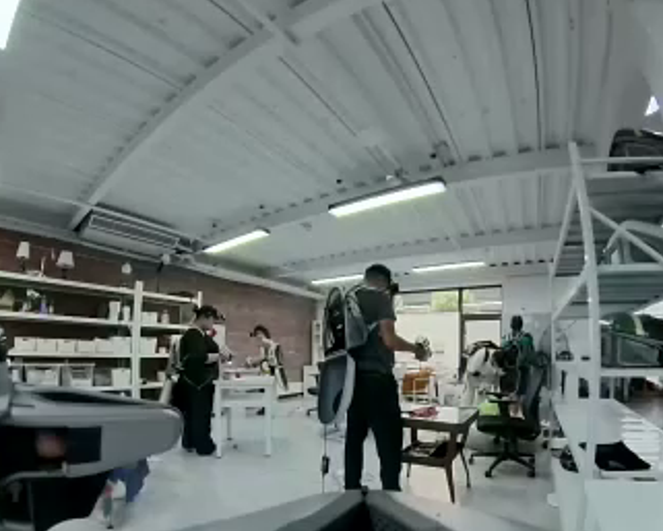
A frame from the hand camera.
If you measured from the camera, would the spot at (209, 366) or the spot at (255, 133) be closer?
Answer:
Looks like the spot at (255, 133).
Depth of the spot at (164, 517) from the viewer, in m?
Answer:
It's about 1.53 m away.
camera to the spot at (321, 265) distance pls
I need it in m.
Answer:
It's about 5.70 m away.
Taking 4 m as the threshold, is the spot at (298, 259) beyond it from the camera? Reply YES or NO.
Answer:
YES
